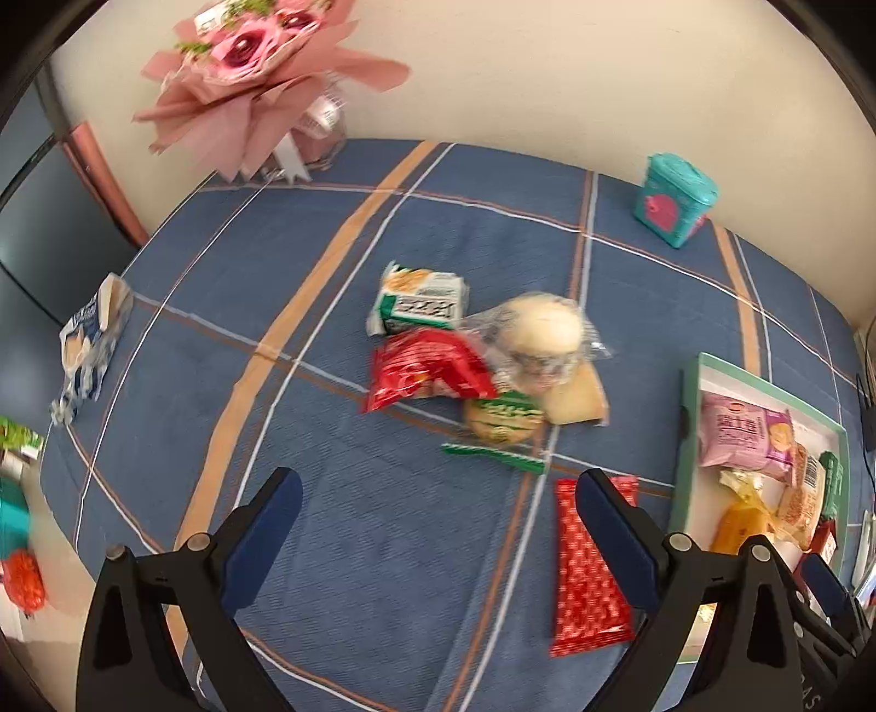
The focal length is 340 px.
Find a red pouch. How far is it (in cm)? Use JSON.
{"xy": [427, 373], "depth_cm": 20.2}
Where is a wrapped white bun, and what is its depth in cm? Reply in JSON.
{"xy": [541, 328], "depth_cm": 19.4}
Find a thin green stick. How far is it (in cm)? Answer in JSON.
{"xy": [493, 455], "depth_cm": 19.9}
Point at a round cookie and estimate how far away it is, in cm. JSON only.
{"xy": [504, 419], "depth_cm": 20.3}
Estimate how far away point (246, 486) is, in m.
0.209
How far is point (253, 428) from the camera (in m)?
0.228
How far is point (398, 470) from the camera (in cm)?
21.3
